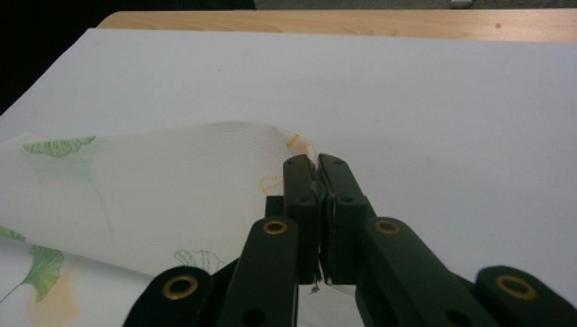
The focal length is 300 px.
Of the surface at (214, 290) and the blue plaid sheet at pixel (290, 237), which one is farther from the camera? Blue plaid sheet not found.
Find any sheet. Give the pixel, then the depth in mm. (442, 115), 185 mm
